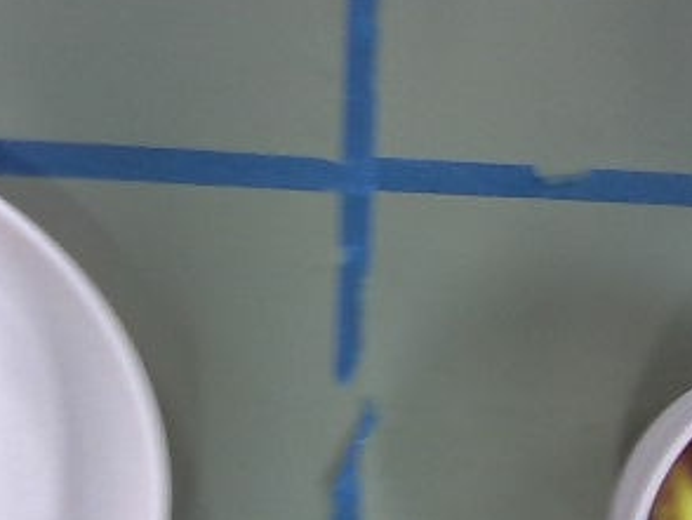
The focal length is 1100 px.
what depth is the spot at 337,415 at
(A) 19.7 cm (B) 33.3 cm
B
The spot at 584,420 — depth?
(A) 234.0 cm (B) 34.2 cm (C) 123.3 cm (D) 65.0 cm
B
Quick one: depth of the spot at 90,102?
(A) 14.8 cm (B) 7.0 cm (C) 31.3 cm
C
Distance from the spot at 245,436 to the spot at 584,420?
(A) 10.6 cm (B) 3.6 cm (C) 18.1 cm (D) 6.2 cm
A
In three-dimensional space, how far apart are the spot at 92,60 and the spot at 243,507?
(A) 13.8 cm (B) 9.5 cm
A
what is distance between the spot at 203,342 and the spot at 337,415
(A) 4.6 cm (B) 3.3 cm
A
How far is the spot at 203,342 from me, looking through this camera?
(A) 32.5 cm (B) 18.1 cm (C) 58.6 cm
A
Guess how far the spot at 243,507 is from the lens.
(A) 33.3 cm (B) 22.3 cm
A
